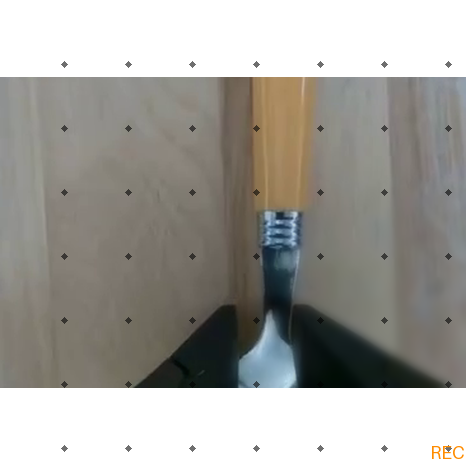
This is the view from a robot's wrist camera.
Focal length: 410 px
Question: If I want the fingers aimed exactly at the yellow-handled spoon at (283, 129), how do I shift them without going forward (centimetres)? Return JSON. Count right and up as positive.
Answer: {"right_cm": 0.5, "up_cm": 4.8}

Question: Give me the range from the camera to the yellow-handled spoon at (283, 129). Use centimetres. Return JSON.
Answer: {"estimate_cm": 10.0}

